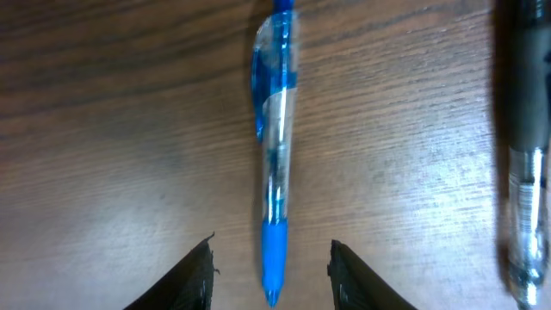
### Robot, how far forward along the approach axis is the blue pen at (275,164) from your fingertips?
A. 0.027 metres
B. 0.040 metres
A

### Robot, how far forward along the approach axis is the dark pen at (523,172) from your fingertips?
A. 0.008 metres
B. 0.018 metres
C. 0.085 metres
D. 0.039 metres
B

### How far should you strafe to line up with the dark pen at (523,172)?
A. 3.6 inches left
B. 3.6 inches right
B

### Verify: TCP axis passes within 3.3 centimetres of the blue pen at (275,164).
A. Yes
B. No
A

